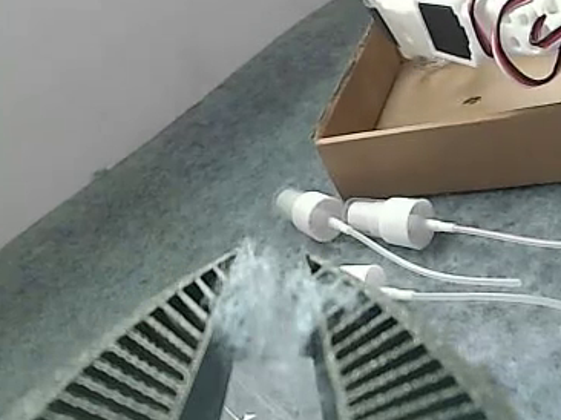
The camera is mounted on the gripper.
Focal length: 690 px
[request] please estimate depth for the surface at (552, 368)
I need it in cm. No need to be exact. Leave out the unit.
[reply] 25
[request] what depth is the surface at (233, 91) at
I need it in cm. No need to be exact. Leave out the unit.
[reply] 55
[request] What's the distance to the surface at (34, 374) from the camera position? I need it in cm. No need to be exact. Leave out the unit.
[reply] 37
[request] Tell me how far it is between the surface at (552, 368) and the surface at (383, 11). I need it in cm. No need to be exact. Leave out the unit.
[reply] 18
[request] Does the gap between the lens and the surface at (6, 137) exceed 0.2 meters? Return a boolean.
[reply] true
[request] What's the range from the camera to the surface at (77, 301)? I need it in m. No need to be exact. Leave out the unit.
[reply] 0.40
